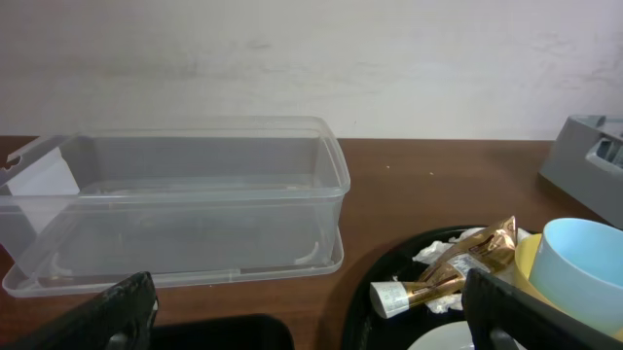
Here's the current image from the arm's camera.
Hey, the gripper's getting a bit close to the gold-brown wrapper @ (483, 252) — which way should it scoot sideways to line up?
Answer: right
which way would the light-blue cup @ (576, 275) have to go, left or right, to be in the middle of the frame horizontally?
Answer: left
